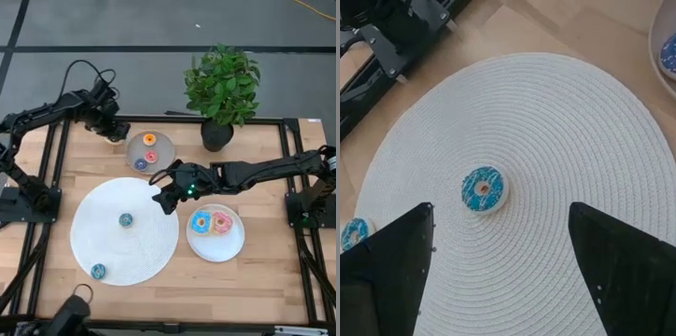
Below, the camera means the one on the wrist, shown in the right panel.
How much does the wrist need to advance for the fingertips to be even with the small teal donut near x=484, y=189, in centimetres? 17.7
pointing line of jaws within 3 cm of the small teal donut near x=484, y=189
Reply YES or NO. NO
